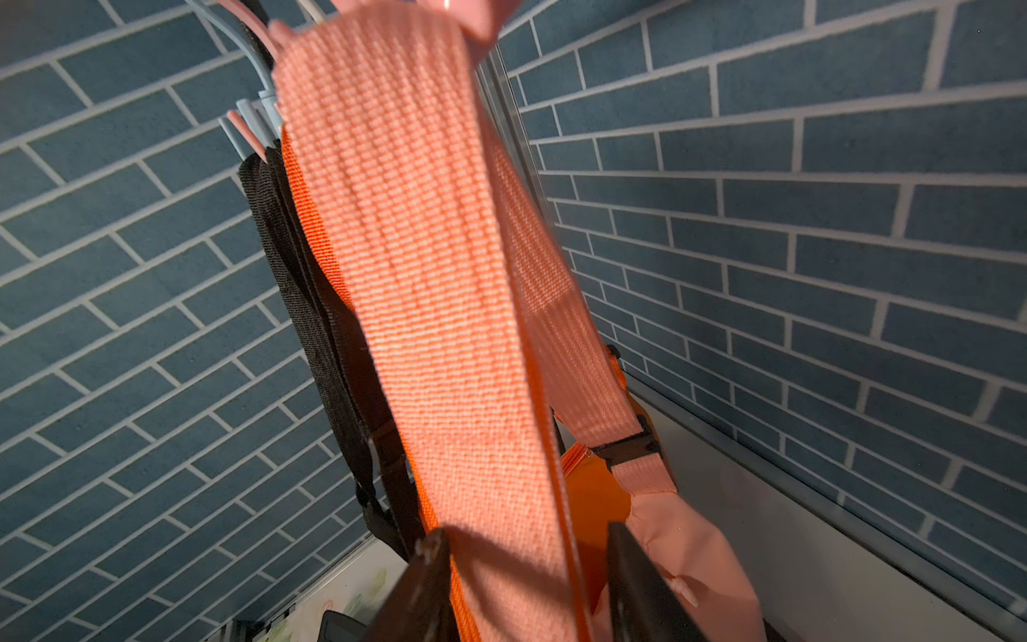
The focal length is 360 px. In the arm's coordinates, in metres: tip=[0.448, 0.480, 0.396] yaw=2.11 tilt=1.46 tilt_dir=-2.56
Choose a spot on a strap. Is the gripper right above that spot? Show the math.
Strap: at (432, 278)
Going straight down, the gripper lands at: (520, 538)
Offset right in the picture ≈ 0.007 m, after correcting for the viewing angle (in raw pixels, the point is left of the landing spot)
Offset up in the picture ≈ 0.009 m
Picture right, in the arm's axes = (cos(yaw), sin(yaw)) = (cos(2.11), sin(2.11)) = (-0.513, 0.858)
Picture up, in the arm's axes = (-sin(yaw), cos(yaw)) = (-0.858, -0.513)
Move = offset right × picture right + offset up × picture up = 0.007 × (-0.513, 0.858) + 0.009 × (-0.858, -0.513) = (-0.011, 0.001) m
New position = tip + move = (0.448, 0.480) + (-0.011, 0.001) = (0.437, 0.481) m
Distance to move = √((-0.011)² + 0.001²) = 0.011 m
Lined up (within 0.02 m)? 0.011 < 0.02, so yes
